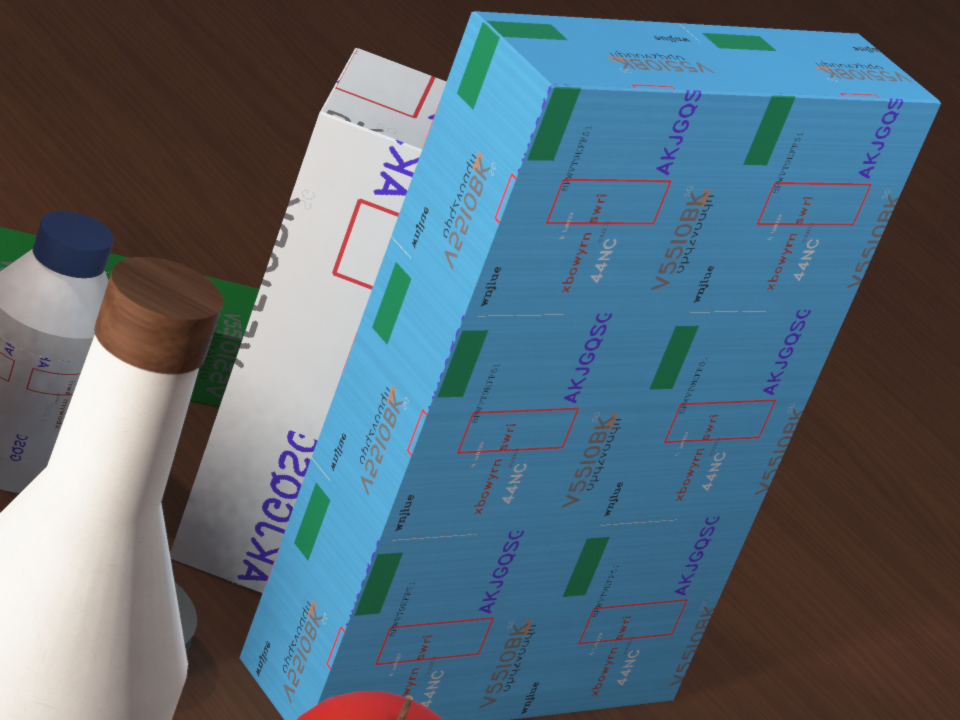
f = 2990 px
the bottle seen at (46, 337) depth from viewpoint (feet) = 3.9
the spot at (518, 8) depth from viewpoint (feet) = 6.1
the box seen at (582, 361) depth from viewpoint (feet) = 3.6
